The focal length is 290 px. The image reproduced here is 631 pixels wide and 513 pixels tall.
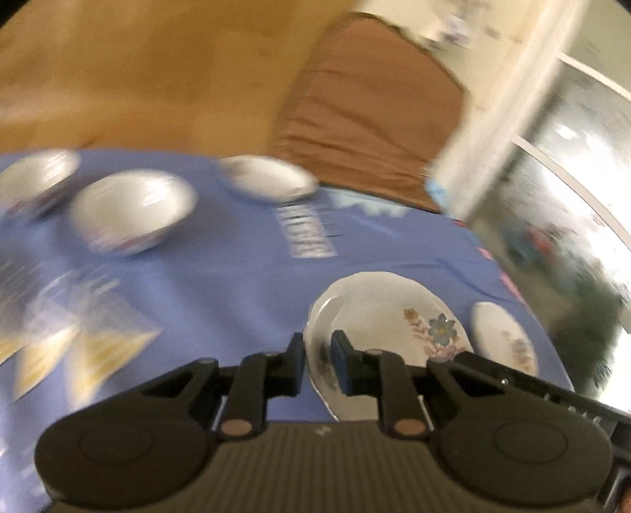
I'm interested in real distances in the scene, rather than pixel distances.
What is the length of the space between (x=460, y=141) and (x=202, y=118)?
1.894ft

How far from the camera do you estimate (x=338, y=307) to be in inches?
6.78

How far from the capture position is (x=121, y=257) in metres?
0.19

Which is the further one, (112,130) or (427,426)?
(112,130)

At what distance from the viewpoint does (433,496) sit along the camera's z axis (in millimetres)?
37

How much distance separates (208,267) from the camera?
224 mm

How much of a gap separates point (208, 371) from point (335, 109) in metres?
0.47

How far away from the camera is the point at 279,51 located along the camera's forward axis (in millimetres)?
349

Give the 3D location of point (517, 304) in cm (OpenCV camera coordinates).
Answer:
(32.0, 5.7, 40.6)

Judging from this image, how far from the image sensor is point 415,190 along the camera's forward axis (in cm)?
61.5

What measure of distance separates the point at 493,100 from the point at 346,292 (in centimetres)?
68.0

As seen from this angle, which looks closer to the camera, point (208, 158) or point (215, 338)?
point (215, 338)

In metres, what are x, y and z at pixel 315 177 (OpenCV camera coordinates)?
(-0.012, -0.141, 0.435)

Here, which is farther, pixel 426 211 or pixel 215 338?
pixel 426 211

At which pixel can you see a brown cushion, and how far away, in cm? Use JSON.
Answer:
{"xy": [366, 118], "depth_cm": 47.3}

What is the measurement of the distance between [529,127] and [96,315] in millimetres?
819

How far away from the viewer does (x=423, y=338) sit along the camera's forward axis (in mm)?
184

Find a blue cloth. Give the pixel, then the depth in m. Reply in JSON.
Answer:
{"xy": [244, 284], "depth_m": 0.227}

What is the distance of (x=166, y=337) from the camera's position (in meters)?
0.17
